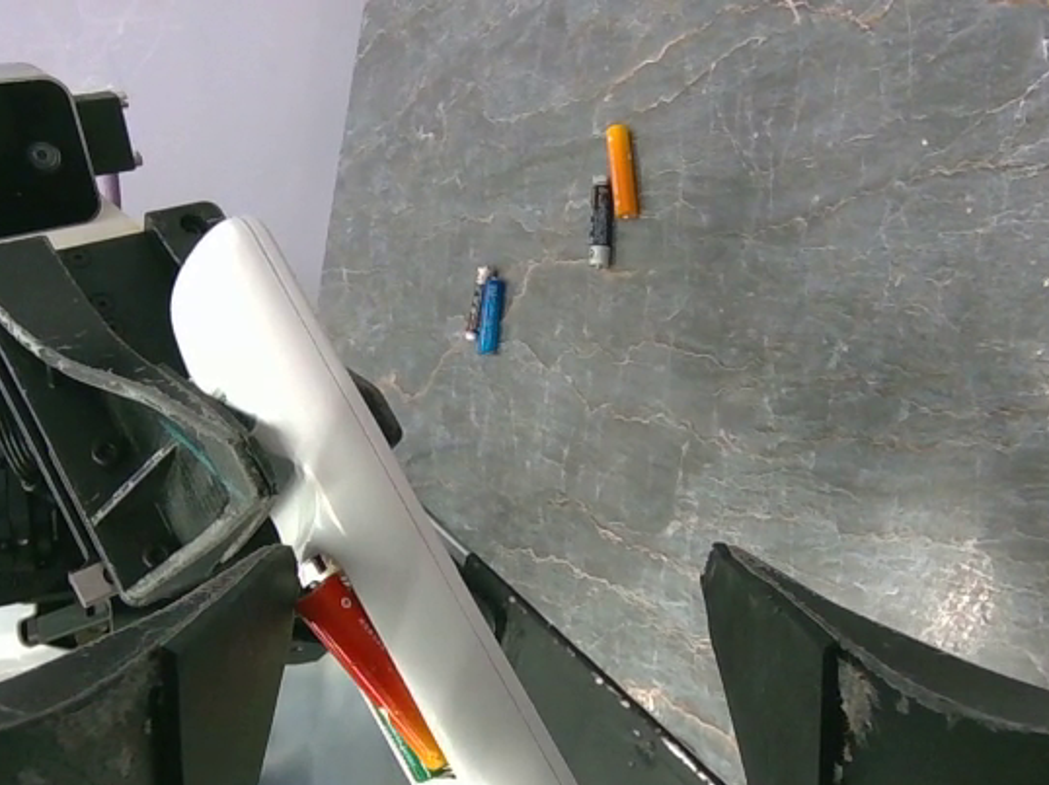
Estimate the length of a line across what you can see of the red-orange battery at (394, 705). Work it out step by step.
Real size ≈ 4.4 cm
Opposite edges: (315, 585), (439, 772)
Size in the image = √((439 - 315)² + (772 - 585)²) = 224 px
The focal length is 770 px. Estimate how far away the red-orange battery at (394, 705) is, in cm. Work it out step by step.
Depth = focal length × real size / size in the image = 770 × 4.4 / 224 = 15.1 cm
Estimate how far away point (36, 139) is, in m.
0.21
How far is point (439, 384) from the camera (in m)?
0.49
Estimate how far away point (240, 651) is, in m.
0.12
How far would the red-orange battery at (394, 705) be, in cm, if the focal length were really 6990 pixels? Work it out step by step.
Depth = focal length × real size / size in the image = 6990 × 4.4 / 224 = 137.3 cm
